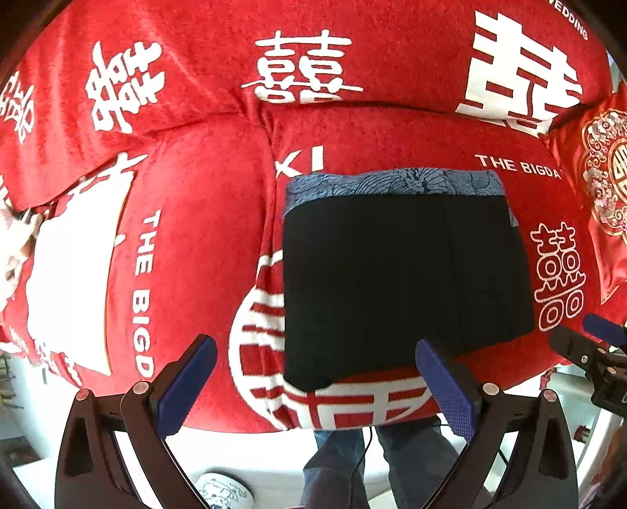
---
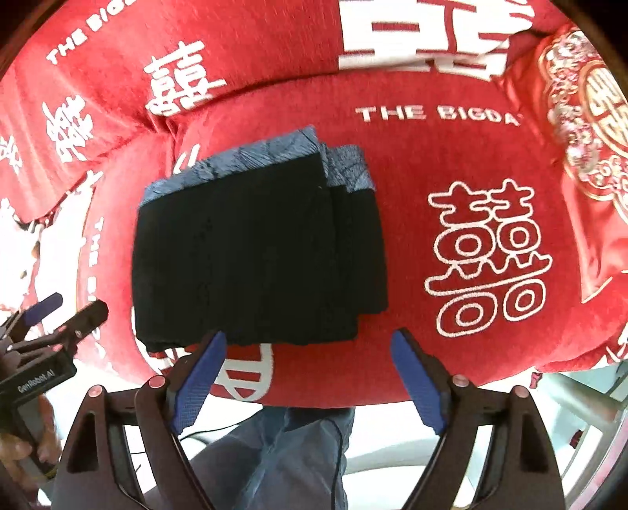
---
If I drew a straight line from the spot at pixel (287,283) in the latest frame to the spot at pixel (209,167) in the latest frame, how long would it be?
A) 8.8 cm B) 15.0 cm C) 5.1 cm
B
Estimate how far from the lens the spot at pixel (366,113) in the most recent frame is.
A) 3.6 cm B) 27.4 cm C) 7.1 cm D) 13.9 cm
B
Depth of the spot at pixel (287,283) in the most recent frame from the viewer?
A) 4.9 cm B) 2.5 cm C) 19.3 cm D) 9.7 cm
C
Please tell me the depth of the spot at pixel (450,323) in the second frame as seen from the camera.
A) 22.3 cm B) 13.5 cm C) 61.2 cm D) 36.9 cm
A
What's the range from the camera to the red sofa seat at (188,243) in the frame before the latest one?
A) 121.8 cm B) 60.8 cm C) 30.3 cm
C
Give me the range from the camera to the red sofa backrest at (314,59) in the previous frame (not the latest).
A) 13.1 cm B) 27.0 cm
B
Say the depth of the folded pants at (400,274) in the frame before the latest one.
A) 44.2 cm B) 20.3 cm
B
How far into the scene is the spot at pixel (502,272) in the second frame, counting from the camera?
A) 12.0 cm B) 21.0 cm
B
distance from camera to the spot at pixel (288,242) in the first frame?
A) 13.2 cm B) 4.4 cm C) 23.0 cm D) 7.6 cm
C
